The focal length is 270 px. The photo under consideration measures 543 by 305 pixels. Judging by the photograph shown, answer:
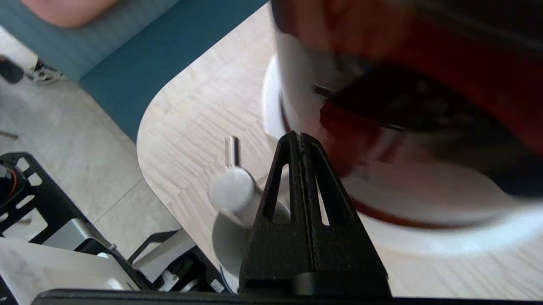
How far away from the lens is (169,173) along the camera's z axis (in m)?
0.442

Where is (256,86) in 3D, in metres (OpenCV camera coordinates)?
(-0.029, -0.118, 0.479)

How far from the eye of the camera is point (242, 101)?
1.549 ft

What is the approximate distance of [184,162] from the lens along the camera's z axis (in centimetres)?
44.4

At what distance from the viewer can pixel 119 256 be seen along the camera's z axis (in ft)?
1.553

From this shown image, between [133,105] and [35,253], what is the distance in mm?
706

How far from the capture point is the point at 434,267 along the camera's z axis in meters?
0.326

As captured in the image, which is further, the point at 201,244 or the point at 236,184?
the point at 201,244

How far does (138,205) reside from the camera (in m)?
1.323

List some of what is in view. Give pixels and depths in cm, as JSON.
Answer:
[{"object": "cup", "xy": [227, 241], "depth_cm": 24.3}, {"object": "tap", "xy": [231, 192], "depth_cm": 14.0}]

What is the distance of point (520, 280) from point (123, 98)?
105.3 cm

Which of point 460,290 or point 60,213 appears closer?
point 460,290

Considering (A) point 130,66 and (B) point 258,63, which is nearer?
(B) point 258,63

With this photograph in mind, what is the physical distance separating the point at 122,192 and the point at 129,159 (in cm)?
18.0

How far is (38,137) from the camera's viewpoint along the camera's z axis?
1.618 meters

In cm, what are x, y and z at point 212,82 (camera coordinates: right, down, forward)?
(-10.9, -13.0, 49.6)

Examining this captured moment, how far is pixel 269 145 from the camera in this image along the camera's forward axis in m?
0.431

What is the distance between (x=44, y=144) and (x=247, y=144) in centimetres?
173.6
